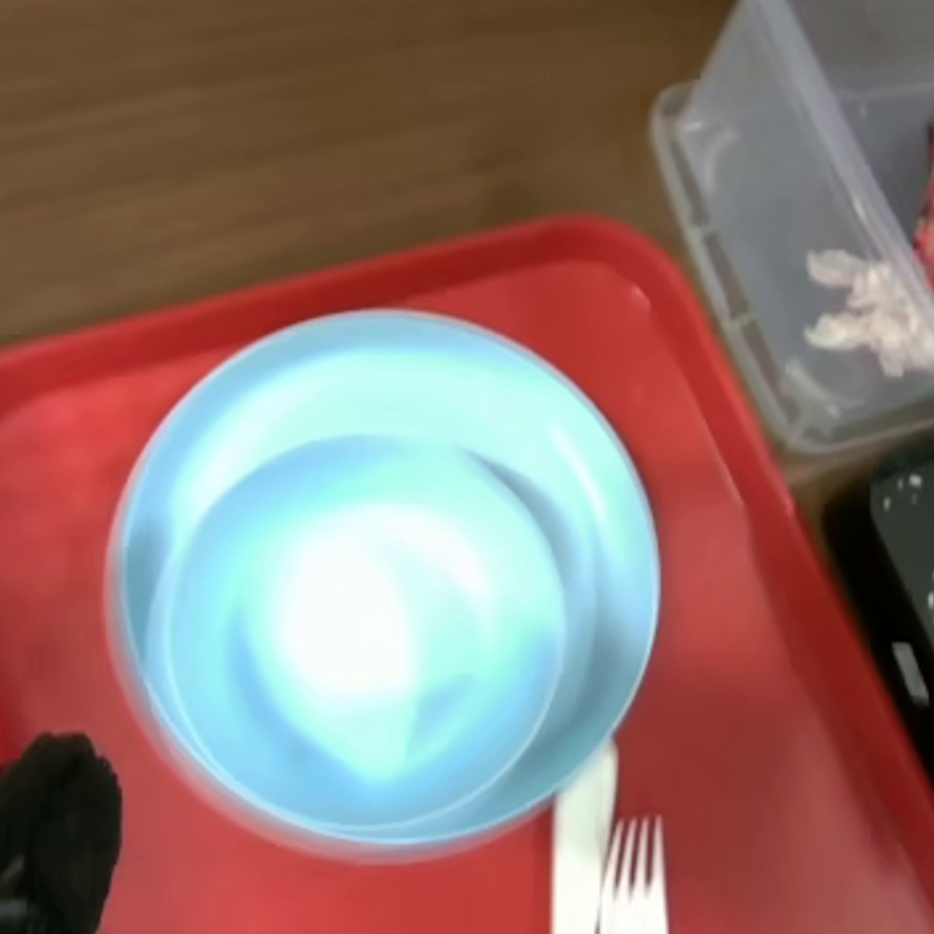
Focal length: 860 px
**In which horizontal direction must the red tray @ (762, 746) be translated to be centred in the frame?**
left

**if the gripper stays where it is, does the round pale blue plate @ (399, 375) have to go left to line up with it? (yes/no)**
No.

**Is the blue bowl @ (356, 648) right or left of the gripper's fingertips from this viewpoint?**
left

